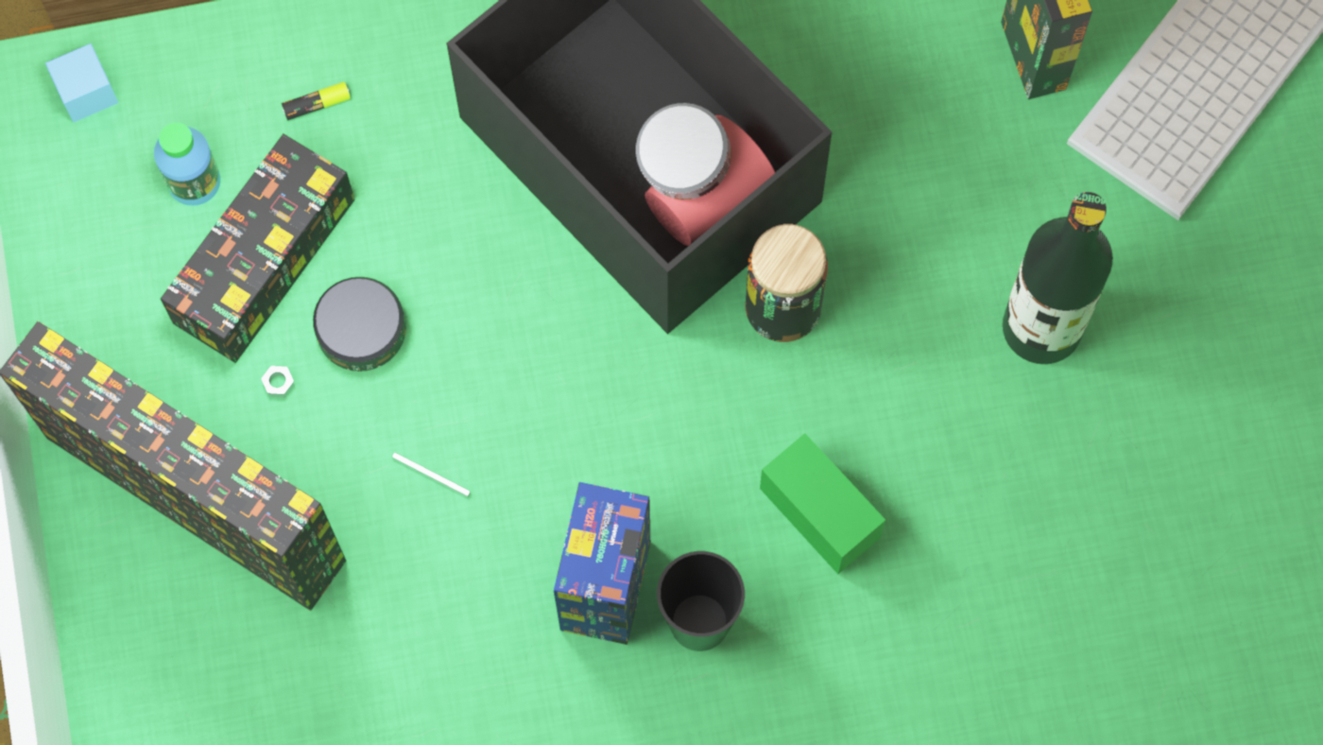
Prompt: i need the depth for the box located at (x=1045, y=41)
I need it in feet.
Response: 8.3

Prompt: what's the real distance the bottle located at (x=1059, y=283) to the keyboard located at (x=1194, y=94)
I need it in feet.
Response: 1.2

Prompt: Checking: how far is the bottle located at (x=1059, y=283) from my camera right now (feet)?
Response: 7.9

